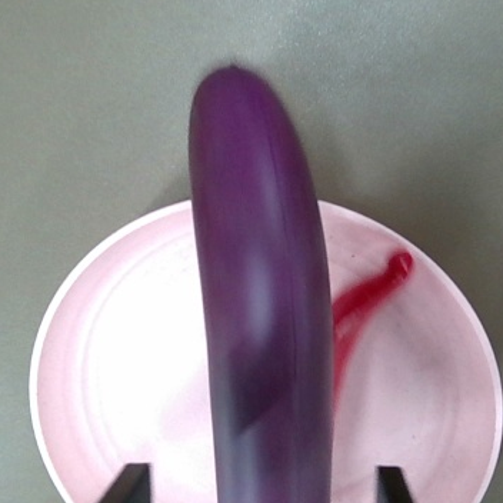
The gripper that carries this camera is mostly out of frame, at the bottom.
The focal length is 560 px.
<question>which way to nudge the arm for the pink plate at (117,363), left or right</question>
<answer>Left.</answer>
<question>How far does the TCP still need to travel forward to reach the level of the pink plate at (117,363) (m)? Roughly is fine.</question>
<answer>~0.08 m.</answer>
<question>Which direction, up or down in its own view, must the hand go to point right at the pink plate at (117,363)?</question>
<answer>Up.</answer>
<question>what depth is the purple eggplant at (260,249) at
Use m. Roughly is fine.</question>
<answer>~0.13 m.</answer>
